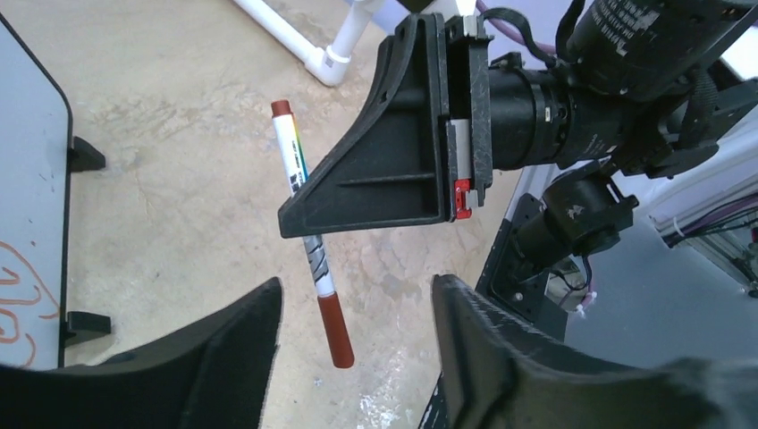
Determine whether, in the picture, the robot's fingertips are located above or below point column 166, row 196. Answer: Below.
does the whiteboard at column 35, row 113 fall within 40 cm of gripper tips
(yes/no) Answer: Yes.
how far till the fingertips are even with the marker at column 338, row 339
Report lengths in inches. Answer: 0.2
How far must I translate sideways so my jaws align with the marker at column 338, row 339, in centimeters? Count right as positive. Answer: -1.7
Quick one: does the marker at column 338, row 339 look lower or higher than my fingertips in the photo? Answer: Lower.
